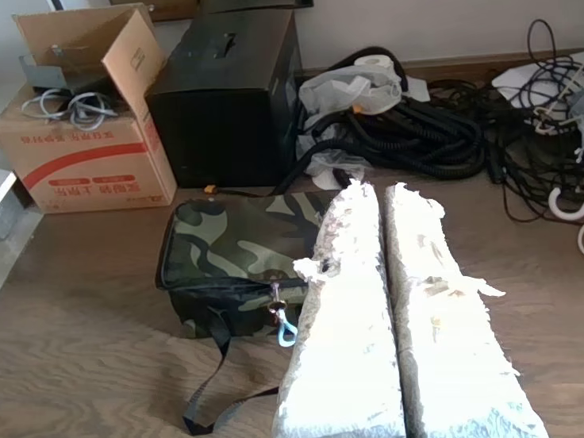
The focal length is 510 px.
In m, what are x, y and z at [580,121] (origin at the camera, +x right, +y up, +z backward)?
(0.527, 0.179, -0.894)

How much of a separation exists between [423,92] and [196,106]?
2.043 ft

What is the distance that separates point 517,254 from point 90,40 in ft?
3.371

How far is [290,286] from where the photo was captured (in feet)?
2.516

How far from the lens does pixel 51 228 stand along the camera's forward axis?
1.200 m

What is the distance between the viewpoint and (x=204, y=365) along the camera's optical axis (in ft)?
2.865

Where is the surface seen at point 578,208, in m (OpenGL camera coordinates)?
(0.565, 0.021, -0.962)

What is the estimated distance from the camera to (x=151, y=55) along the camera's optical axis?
1132 mm

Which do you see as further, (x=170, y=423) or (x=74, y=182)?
(x=74, y=182)

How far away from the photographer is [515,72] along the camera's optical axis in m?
1.234

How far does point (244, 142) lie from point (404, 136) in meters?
0.364

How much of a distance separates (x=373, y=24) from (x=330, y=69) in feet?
0.532

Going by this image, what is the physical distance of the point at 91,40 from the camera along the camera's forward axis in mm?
1196

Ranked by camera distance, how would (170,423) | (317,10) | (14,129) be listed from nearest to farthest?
(170,423)
(14,129)
(317,10)

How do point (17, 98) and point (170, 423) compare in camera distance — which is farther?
point (17, 98)

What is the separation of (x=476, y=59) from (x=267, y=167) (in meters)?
0.671

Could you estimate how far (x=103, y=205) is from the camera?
1.195 m

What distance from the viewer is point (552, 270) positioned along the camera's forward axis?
0.893 metres

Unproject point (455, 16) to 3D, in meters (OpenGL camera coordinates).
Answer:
(0.416, 0.515, -1.281)

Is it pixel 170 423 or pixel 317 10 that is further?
pixel 317 10

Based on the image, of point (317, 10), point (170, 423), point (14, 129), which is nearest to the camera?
point (170, 423)

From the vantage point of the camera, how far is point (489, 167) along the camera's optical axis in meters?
1.100

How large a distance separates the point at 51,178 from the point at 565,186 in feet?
3.590
